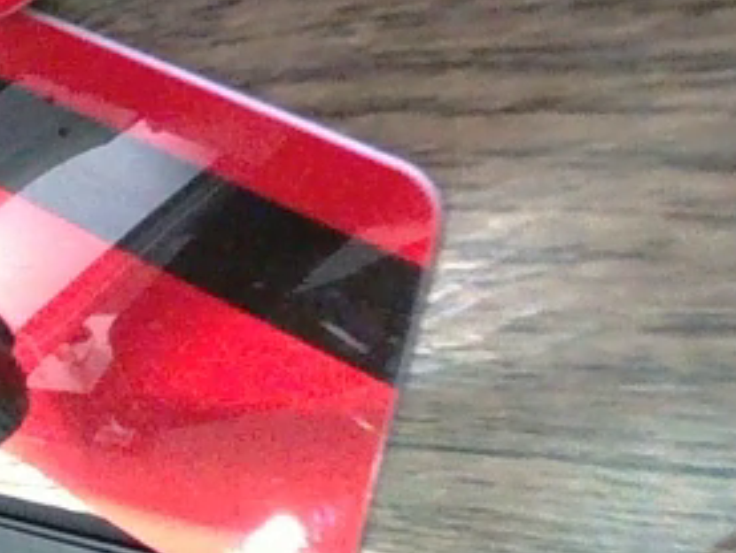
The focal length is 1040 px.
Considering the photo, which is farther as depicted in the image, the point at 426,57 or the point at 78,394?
the point at 78,394

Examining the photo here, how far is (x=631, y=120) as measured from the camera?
2.11 inches

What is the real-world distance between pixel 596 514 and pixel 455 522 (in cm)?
1.1

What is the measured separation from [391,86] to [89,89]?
24mm

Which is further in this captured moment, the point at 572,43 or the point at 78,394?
the point at 78,394

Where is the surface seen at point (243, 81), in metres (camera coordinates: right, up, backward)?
(-0.008, 0.012, -0.063)

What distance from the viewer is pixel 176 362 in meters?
0.08

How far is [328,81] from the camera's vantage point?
0.06 m

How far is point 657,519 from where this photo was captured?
69mm

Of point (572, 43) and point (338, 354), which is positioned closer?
point (572, 43)

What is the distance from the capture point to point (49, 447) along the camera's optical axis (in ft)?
0.33

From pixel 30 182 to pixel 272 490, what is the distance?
0.03 meters

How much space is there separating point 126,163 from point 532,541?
3.9 cm

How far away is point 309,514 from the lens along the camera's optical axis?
0.09 meters

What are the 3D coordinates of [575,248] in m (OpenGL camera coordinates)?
(0.011, 0.002, -0.060)

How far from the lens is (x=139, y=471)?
96 millimetres

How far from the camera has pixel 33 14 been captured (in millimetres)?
68

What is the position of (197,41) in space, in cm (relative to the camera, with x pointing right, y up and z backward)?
(-1.1, 1.5, -6.3)

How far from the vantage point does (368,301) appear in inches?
2.73

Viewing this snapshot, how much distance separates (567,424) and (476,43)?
0.084 feet
